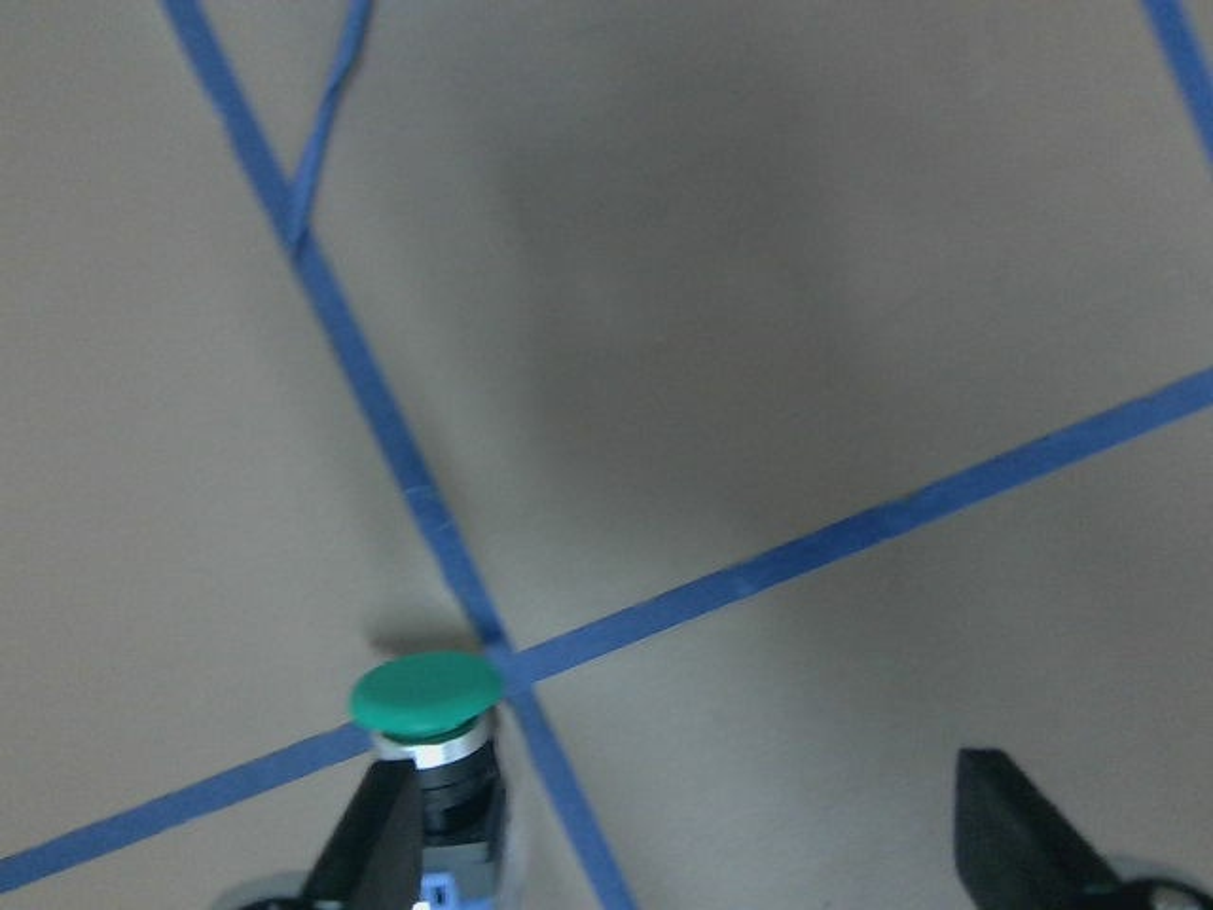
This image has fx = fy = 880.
[INFO] the green-capped button real-world length: 0.039 metres
